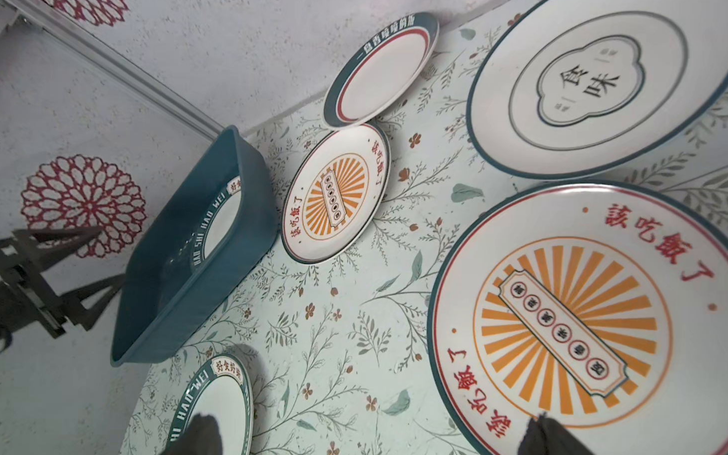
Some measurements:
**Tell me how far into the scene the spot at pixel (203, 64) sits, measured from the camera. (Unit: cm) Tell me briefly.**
Depth: 62.4 centimetres.

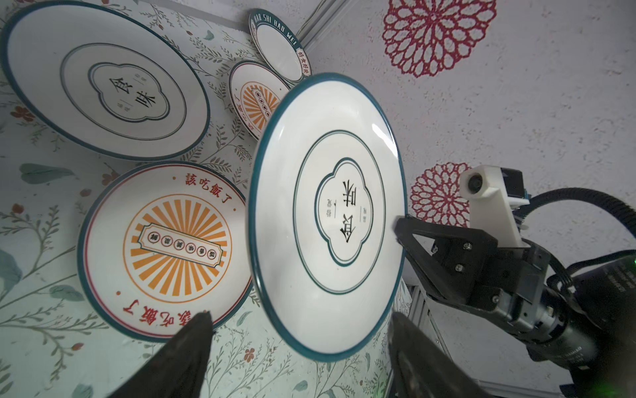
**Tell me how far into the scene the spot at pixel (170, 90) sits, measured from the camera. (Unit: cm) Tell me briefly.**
Depth: 29.9 centimetres.

